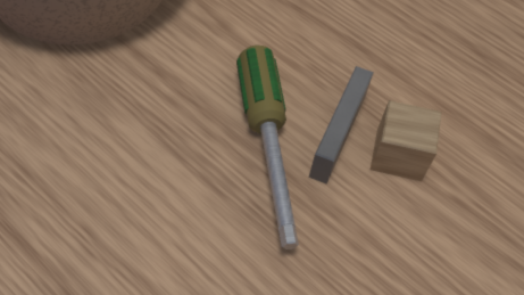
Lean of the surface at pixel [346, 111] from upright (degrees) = 90 deg
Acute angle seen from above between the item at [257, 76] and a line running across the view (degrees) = 81 deg
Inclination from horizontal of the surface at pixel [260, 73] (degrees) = 7 deg
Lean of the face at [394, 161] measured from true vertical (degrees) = 0 deg
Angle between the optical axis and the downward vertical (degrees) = 35 deg
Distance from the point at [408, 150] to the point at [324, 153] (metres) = 0.041 m
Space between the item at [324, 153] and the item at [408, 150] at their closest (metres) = 0.013 m
